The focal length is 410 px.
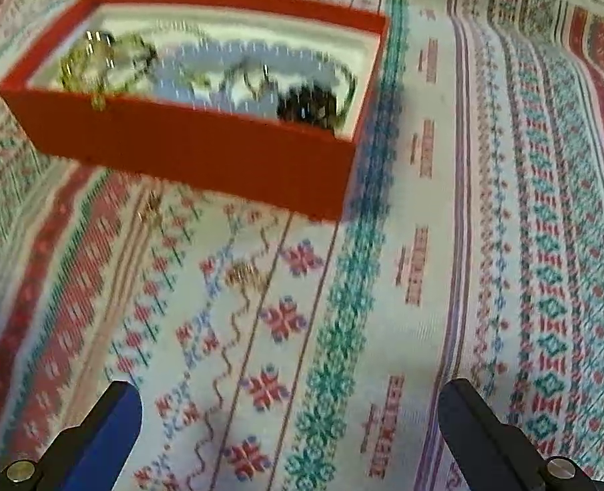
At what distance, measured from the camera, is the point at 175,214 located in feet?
0.595

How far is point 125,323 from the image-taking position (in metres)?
0.160

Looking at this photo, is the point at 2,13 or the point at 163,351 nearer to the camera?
the point at 163,351

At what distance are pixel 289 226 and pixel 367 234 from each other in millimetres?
35

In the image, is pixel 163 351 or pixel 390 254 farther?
pixel 390 254

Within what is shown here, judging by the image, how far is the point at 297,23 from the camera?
0.191 metres

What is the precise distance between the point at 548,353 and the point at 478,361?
0.036 meters

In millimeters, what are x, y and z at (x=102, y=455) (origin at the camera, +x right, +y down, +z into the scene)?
(-47, 48, 79)

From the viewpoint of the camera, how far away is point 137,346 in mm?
157

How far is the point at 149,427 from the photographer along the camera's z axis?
0.143 meters

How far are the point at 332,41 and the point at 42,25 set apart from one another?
0.255 meters

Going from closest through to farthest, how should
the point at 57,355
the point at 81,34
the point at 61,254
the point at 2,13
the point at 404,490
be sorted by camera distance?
the point at 404,490 → the point at 57,355 → the point at 61,254 → the point at 81,34 → the point at 2,13

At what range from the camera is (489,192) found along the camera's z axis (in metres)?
0.191

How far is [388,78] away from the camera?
0.755 feet

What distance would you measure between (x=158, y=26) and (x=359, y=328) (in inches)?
7.51

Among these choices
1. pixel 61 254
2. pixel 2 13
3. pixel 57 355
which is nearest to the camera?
pixel 57 355

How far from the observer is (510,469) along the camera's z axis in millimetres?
67

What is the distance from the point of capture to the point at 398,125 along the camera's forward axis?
215 millimetres

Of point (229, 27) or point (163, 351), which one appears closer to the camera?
point (163, 351)

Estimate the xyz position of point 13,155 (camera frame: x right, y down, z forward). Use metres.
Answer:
(-0.171, -0.057, 0.199)

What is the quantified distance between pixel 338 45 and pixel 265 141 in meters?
0.082

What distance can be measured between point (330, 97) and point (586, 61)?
0.260m

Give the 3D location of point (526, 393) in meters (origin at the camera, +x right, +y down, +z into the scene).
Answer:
(0.094, 0.060, 0.145)
